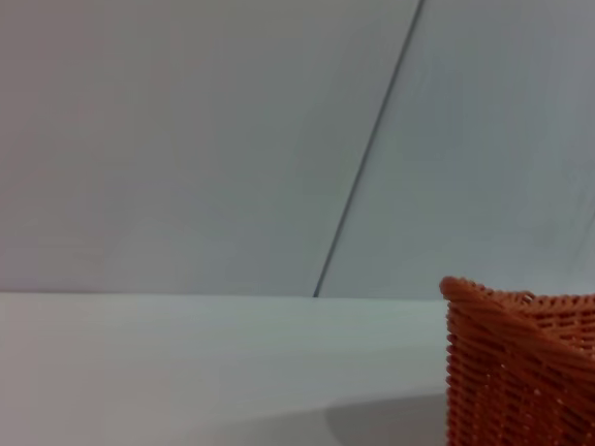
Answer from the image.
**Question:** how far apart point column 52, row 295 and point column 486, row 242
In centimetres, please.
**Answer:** 43.5

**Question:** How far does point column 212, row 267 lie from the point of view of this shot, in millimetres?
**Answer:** 517

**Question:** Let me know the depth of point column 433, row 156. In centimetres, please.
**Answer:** 57.9

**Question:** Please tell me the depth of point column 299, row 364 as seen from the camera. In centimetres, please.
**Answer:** 47.4

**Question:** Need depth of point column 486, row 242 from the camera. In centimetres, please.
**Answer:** 67.2

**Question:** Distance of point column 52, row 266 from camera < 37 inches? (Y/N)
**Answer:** Y.

